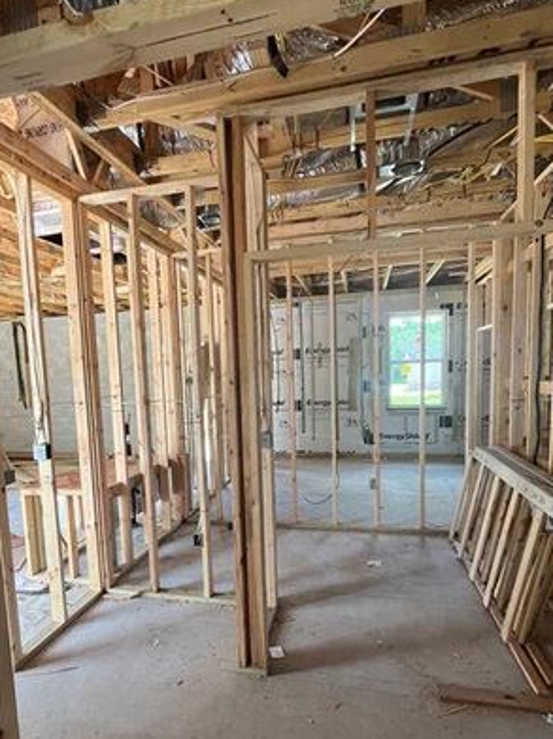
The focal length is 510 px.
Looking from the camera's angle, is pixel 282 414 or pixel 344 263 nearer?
pixel 344 263

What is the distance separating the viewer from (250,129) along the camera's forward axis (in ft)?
8.45

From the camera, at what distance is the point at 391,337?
26.3 ft

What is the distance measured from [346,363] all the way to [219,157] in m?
5.91

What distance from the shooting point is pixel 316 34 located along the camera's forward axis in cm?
233

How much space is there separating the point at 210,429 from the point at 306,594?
213 cm

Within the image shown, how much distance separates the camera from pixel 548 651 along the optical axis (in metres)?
2.55

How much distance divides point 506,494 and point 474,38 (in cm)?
252

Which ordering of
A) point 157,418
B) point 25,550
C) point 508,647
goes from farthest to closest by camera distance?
point 157,418 > point 25,550 > point 508,647

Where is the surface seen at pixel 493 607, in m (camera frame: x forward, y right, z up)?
(2.92, 1.27, -1.41)

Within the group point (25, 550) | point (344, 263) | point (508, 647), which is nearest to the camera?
point (508, 647)

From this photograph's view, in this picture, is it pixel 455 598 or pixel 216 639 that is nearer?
pixel 216 639

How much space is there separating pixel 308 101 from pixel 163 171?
50.4 inches

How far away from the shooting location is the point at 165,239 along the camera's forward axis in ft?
14.3

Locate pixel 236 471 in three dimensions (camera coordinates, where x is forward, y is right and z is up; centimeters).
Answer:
(236, -19, -50)

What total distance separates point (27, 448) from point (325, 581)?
7.28 m

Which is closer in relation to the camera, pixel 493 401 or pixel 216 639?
pixel 216 639

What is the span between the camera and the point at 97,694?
2172mm

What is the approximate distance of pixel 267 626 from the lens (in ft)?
8.11

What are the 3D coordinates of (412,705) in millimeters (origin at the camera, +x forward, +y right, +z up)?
(2110, 600, -1489)

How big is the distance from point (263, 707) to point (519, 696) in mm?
1139

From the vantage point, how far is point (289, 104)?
2.43m

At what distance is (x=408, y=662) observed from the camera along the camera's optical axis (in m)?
2.44
